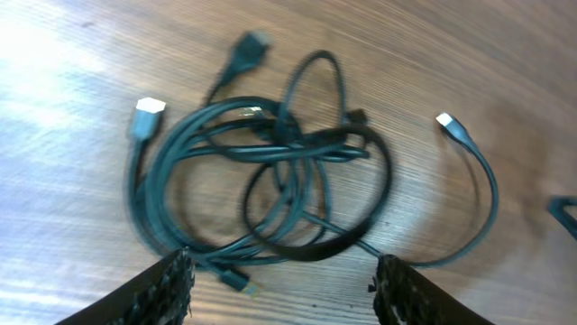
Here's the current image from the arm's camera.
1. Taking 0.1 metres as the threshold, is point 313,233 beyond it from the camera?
yep
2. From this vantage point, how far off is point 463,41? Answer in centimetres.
I'd estimate 29.5 centimetres.
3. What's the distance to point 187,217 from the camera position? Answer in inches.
It's 8.2 inches away.
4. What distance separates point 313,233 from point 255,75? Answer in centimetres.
About 13.4 centimetres apart.
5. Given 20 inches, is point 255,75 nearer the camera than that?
yep
